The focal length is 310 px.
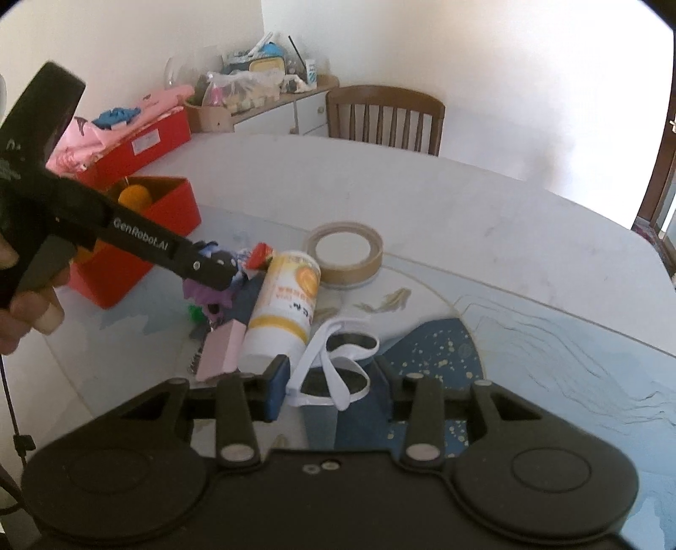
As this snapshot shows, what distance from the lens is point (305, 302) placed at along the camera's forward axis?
0.23 m

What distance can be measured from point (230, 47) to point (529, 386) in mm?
1338

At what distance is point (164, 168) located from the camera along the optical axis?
577mm

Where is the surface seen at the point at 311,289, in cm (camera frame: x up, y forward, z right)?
(0.0, 24.2, -1.5)

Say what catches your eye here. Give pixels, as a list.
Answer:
- toy (202, 292)
- looped white band (338, 389)
- pink block (219, 351)

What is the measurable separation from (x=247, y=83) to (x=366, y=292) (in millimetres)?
797

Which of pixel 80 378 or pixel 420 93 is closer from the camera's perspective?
pixel 80 378

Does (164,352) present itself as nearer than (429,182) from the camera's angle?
Yes

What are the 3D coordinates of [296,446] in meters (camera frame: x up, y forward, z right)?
(-0.102, 0.185, -0.022)

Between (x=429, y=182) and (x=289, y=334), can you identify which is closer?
(x=289, y=334)

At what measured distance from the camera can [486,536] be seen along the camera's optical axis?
3.3 centimetres

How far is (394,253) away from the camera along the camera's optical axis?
12.50 inches

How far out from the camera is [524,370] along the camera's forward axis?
20.9cm

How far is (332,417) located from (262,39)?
130.4cm

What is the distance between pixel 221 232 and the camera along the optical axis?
1.208 ft

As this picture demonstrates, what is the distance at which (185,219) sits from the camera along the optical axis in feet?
1.18

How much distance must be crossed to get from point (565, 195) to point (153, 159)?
1339 millimetres

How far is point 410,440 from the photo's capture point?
6.1cm
